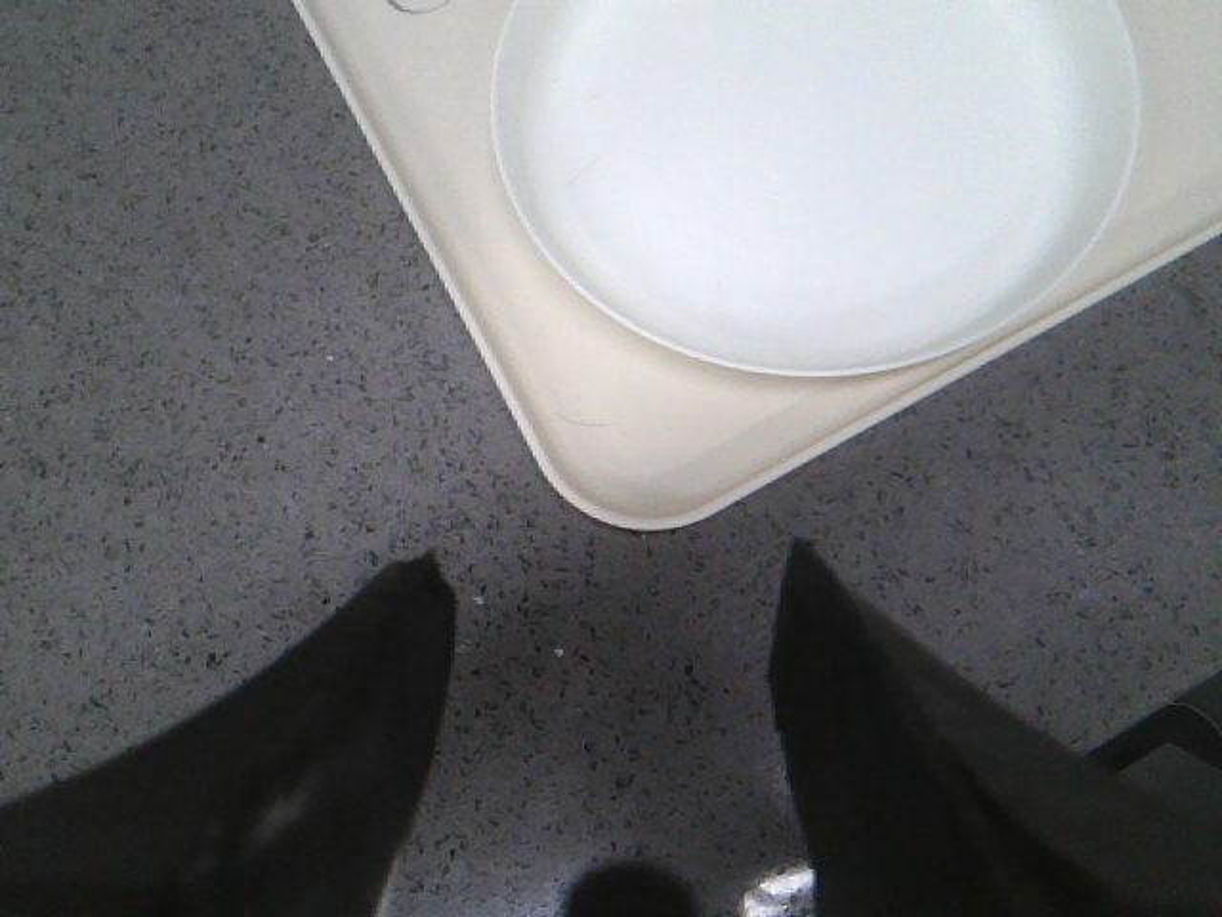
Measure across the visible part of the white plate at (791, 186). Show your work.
Real size ≈ 17.4 cm
Edge pixels: (508, 187), (1121, 187)
Size in pixels = 1121 − 508 = 613 px
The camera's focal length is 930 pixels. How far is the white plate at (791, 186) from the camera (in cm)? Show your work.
Depth = focal length × real size ÷ size in pixels = 930 × 17.4 ÷ 613 = 26.4 cm
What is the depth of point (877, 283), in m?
0.27
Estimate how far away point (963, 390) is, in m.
0.26
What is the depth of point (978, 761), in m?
0.08
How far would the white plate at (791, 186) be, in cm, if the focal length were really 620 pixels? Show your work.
Depth = focal length × real size ÷ size in pixels = 620 × 17.4 ÷ 613 = 17.6 cm
